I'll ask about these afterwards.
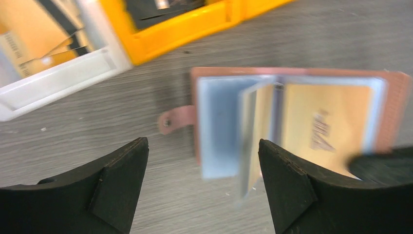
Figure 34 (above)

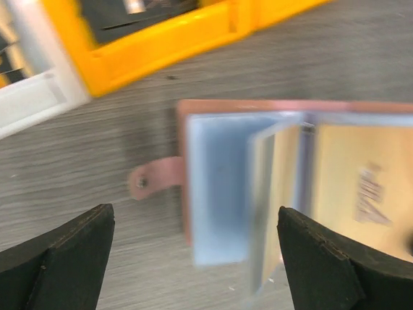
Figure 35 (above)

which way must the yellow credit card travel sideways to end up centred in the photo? left
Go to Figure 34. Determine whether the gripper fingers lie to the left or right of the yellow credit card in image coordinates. left
